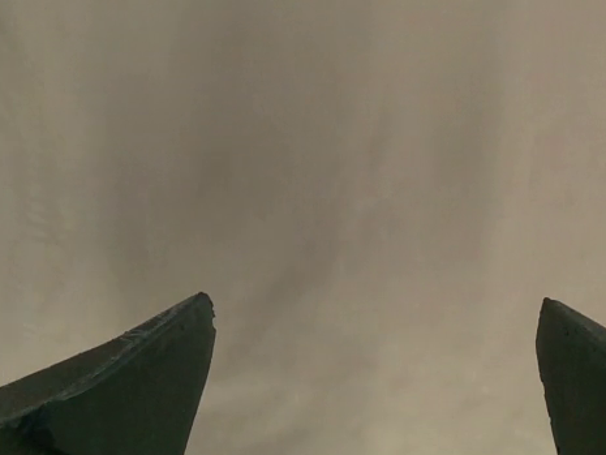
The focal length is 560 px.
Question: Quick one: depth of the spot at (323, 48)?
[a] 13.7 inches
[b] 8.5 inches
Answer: b

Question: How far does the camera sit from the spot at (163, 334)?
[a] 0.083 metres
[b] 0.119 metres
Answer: b

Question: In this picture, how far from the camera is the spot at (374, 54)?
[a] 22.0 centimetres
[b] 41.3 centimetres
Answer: a

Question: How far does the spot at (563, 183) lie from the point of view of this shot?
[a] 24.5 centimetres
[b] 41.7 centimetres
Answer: a

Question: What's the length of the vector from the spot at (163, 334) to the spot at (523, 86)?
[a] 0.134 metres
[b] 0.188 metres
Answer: b

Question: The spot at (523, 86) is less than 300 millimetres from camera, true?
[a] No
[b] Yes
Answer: b

